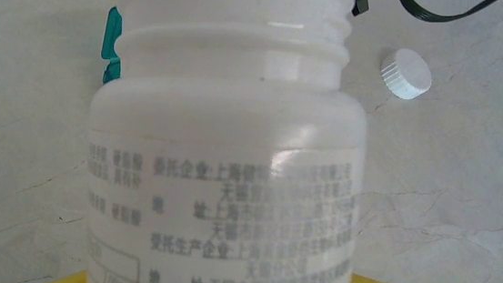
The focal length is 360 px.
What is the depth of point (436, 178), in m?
0.280
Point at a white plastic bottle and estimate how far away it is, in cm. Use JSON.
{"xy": [228, 137], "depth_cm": 4.8}
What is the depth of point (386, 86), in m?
0.296
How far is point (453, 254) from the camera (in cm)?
25.9
